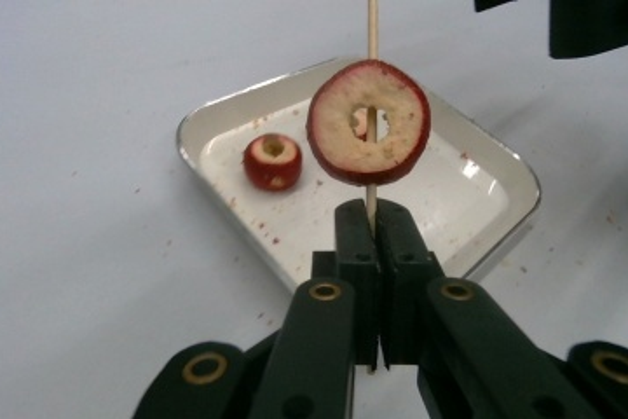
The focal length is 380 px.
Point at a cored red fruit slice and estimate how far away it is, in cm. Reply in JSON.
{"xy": [368, 84], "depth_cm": 7.8}
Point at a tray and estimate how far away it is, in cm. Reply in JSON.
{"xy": [470, 189], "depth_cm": 21.2}
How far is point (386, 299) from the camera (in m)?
0.076
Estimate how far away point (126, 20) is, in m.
0.268
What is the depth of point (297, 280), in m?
0.162
